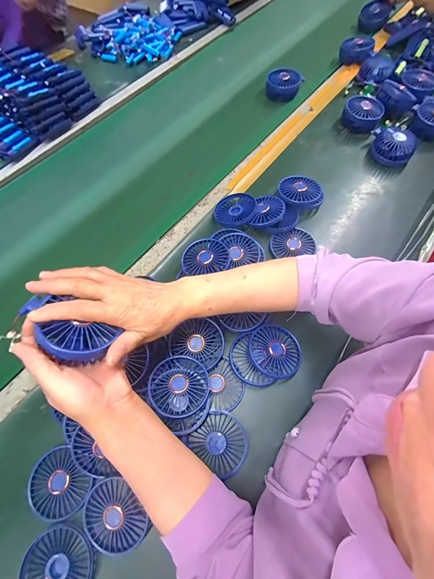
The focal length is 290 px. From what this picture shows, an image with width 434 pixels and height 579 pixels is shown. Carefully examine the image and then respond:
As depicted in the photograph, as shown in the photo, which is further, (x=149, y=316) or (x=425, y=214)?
(x=425, y=214)

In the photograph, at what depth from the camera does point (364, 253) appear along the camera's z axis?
1.749ft

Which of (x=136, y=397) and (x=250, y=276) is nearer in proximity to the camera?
(x=136, y=397)

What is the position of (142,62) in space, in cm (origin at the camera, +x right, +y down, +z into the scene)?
(-21.3, -64.8, 81.8)

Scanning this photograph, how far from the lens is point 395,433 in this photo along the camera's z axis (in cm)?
19.8

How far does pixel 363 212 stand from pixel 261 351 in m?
0.365

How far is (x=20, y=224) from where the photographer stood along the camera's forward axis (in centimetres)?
64.6

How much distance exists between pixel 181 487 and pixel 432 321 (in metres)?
0.289

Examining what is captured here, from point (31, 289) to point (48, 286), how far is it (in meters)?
0.019

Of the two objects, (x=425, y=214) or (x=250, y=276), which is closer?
(x=250, y=276)

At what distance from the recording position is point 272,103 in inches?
30.72

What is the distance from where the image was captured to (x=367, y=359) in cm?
30.2

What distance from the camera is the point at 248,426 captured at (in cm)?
42.8

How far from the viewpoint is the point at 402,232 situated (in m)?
0.555

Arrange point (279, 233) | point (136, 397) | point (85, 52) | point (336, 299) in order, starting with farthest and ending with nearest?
point (85, 52) > point (279, 233) > point (336, 299) > point (136, 397)

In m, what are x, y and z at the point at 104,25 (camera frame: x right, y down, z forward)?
(-0.336, -0.791, 0.858)

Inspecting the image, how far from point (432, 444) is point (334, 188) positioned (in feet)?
1.802

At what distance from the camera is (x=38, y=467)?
39.8 cm

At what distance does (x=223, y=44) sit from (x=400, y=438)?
106.0cm

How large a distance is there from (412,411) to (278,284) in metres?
0.214

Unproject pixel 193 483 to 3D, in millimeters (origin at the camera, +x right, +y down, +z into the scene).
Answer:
(-25, 212, 313)

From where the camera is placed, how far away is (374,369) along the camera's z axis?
287 mm

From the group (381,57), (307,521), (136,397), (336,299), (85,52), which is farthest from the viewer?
(85,52)
